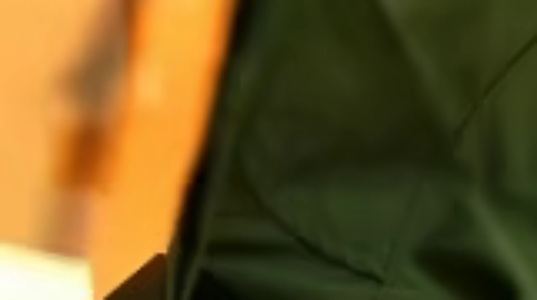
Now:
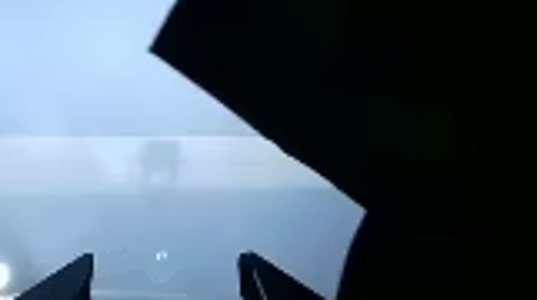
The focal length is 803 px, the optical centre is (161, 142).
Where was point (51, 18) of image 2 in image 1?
out of view
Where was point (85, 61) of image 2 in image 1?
out of view
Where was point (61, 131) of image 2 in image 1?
out of view
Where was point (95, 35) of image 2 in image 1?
out of view
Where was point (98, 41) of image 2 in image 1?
out of view
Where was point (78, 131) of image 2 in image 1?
out of view
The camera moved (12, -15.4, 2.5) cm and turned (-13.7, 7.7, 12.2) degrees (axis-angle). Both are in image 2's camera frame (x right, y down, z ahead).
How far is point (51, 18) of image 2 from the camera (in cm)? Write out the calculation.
In image 1: out of view, so can't triangulate
Depth by eye ≈ 22.4 cm
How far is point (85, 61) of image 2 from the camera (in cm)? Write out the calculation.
In image 1: out of view, so can't triangulate
Depth by eye ≈ 23.0 cm
